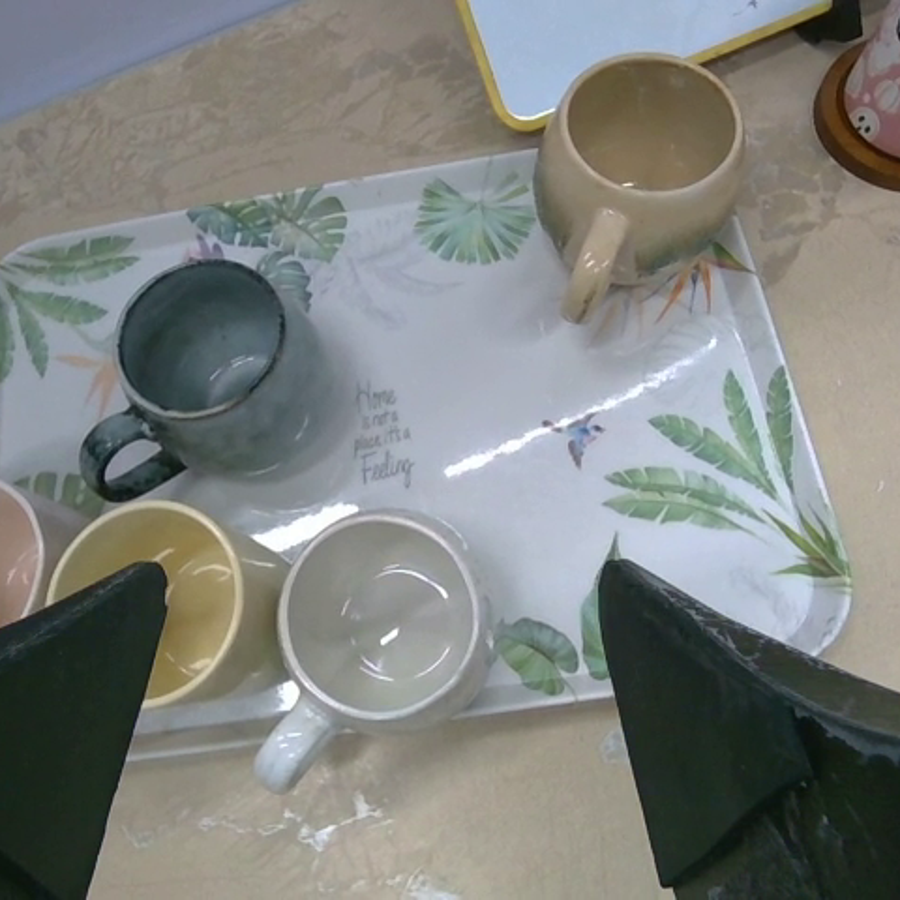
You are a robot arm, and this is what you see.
Which is closer to the hand's fingertips, the tan cup at 642,154 or the grey mug? Answer in a sentence.
=> For the tan cup at 642,154 versus the grey mug, the item nearer the tool tip is the grey mug.
Looking at the image, does the tray at 642,435 sit to the right of the end effector?
=> Yes
Ignoring left-right and up-down, how far ahead of the fingers along the gripper's pointing direction is the tray at 642,435? Answer in cm. Answer in a sentence.
=> The approach depth from the fingertips to the tray at 642,435 is about 18.3 centimetres.
